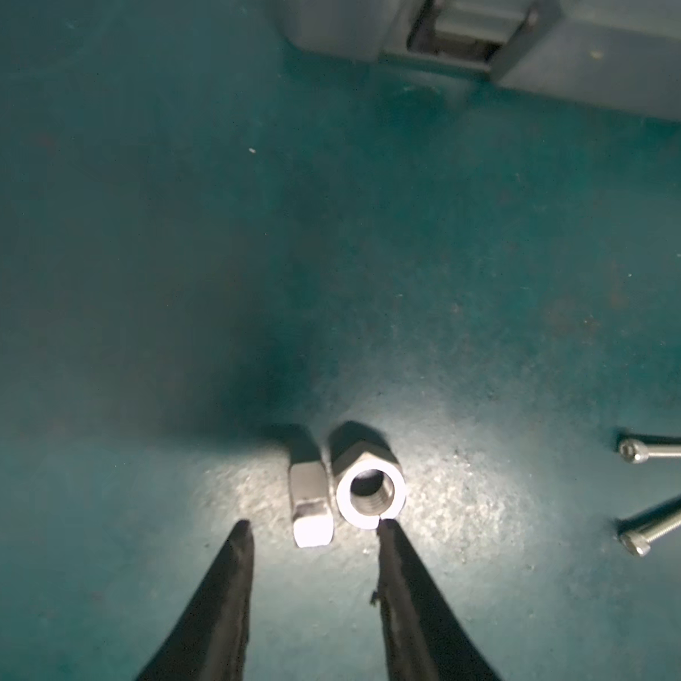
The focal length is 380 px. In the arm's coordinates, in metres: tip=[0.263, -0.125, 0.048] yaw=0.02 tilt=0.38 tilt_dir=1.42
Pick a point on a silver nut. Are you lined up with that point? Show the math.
Silver nut: at (310, 507)
Going straight down, the gripper lands at: (304, 496)
Gap right in the image ≈ 0.002 m
Gap up in the image ≈ -0.003 m
Image right, in the arm's axes = (cos(yaw), sin(yaw)) = (cos(0.02), sin(0.02)) = (1.000, 0.020)
Image up, in the arm's axes = (-sin(yaw), cos(yaw)) = (-0.020, 1.000)
Move = gap right · image right + gap up · image up = 0.002 · (1.000, 0.020) + (-0.003) · (-0.020, 1.000) = (0.002, -0.003) m
Target = tip + move = (0.263, -0.125) + (0.002, -0.003) = (0.265, -0.128) m
Length of the move = √(0.002² + (-0.003)²) = 0.004 m
Lined up (within 0.02 m)? 0.004 < 0.02, so yes
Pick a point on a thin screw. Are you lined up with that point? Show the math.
Thin screw: at (636, 538)
Going straight down, the gripper lands at: (304, 496)
Gap right in the image ≈ 0.126 m
Gap up in the image ≈ -0.029 m
Image right, in the arm's axes = (cos(yaw), sin(yaw)) = (cos(0.02), sin(0.02)) = (1.000, 0.020)
Image up, in the arm's axes = (-sin(yaw), cos(yaw)) = (-0.020, 1.000)
Move = gap right · image right + gap up · image up = 0.126 · (1.000, 0.020) + (-0.029) · (-0.020, 1.000) = (0.127, -0.026) m
Target = tip + move = (0.263, -0.125) + (0.127, -0.026) = (0.390, -0.151) m
Length of the move = √(0.127² + (-0.026)²) = 0.130 m
Lined up (within 0.02 m)? 0.130 ≥ 0.02, so no
